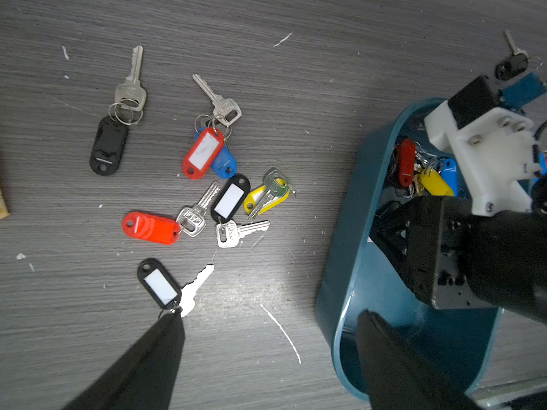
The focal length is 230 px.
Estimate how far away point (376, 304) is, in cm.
25.8
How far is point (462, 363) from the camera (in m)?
0.222
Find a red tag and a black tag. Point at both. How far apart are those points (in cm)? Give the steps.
Red tag: pixel (206, 148), depth ≈ 20.5 cm
Black tag: pixel (112, 131), depth ≈ 19.5 cm
Gap across the image ≈ 7.8 cm
Depth gap = 20.5 - 19.5 = 1.0 cm
Total distance = √(gap across the image² + depth gap²) = √(7.8² + 1.0²) = 7.9 cm
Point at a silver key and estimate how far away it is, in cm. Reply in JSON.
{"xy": [226, 106], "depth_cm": 21.3}
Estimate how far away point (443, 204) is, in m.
0.144
